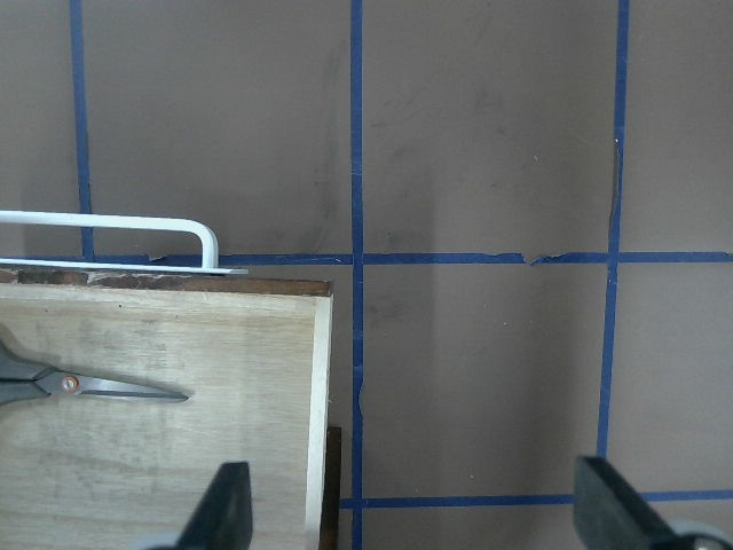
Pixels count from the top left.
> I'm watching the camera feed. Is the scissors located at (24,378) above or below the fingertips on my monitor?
Above
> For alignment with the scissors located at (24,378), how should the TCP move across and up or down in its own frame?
Left by 243 millimeters / down by 29 millimeters
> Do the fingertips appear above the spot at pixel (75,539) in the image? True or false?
True
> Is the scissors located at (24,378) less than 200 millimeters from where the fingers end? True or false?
False
